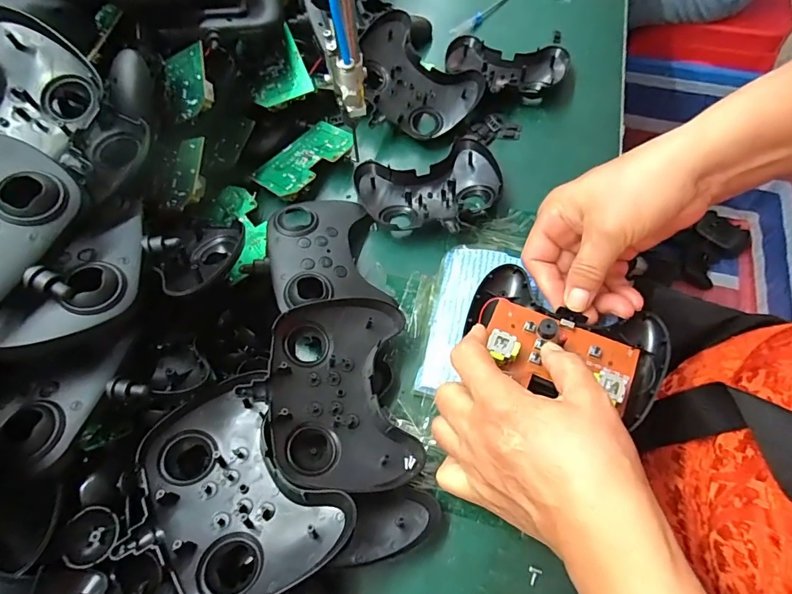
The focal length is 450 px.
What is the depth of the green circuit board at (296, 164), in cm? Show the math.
Opposite edges: (266, 189), (344, 129)
True size ≈ 8.9 cm
Apparent size = √((344 − 266)² + (189 − 129)²) = 98 px
Depth = focal length × true size / apparent size = 450 × 8.9 / 98 = 40.9 cm
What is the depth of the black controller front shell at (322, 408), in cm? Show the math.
Opposite edges: (340, 298), (342, 491)
True size ≈ 12.6 cm
Apparent size = √((342 − 340)² + (491 − 298)²) = 193 px
Depth = focal length × true size / apparent size = 450 × 12.6 / 193 = 29.4 cm
